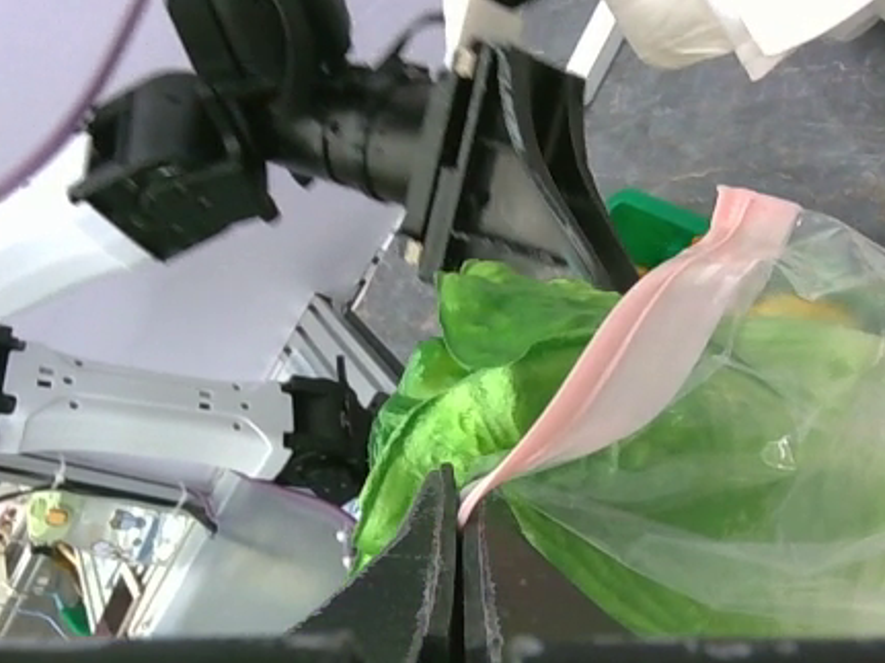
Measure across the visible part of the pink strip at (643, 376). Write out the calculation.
Physical size ≈ 1.9 cm
Edges: (594, 337), (671, 399)
Size in pixels = √((671 - 594)² + (399 - 337)²) = 99 px
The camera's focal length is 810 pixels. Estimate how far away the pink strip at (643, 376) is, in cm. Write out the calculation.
Depth = focal length × physical size / size in pixels = 810 × 1.9 / 99 = 15.5 cm
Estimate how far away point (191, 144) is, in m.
0.364
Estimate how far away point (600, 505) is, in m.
0.154
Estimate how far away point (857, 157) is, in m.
0.510
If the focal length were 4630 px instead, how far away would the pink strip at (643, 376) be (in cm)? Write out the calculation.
Depth = focal length × physical size / size in pixels = 4630 × 1.9 / 99 = 88.9 cm
